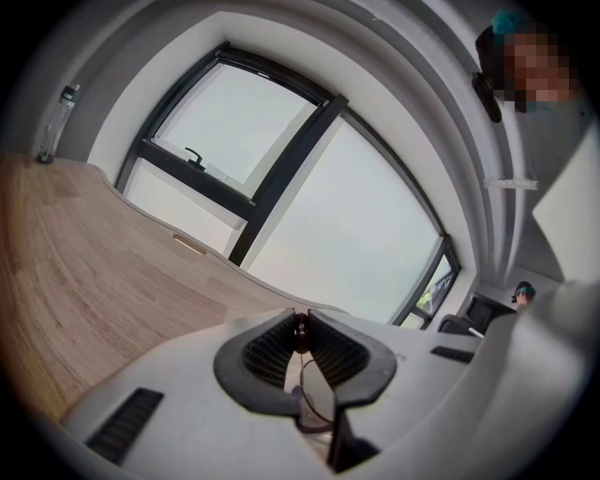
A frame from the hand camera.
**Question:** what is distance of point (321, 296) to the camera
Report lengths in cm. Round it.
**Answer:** 98 cm

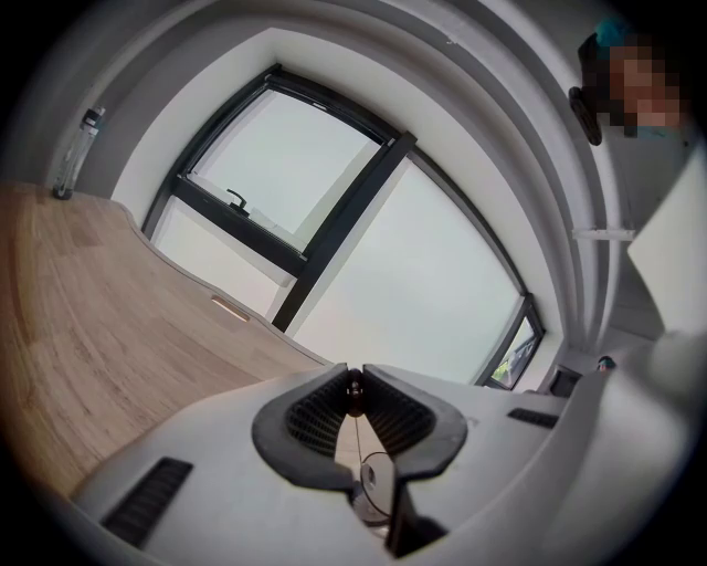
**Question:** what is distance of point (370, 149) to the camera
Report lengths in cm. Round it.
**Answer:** 76 cm

